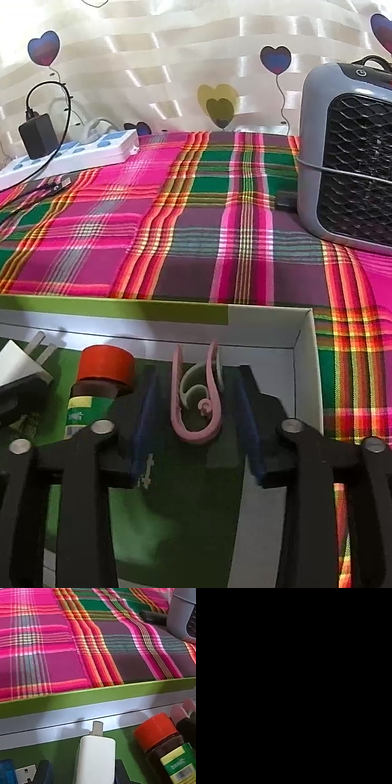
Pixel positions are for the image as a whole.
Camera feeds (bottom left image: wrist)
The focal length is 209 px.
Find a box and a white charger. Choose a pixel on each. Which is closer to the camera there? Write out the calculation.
Box: at (25, 712), depth ~ 12.3 cm
White charger: at (94, 776), depth ~ 9.7 cm
Depths: 9.7 < 12.3
Answer: white charger
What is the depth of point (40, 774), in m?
0.102
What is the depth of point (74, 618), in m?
0.232
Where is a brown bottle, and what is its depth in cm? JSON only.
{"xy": [172, 761], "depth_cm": 11.2}
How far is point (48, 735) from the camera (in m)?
0.140
